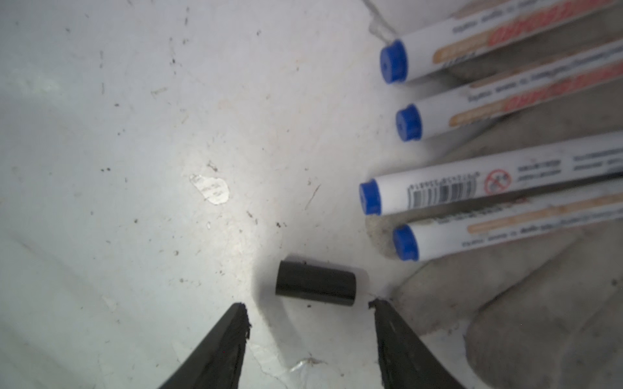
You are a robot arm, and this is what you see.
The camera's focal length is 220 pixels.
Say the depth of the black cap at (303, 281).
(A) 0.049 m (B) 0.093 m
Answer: (B)
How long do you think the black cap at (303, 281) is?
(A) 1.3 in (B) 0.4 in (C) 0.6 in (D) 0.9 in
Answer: (A)
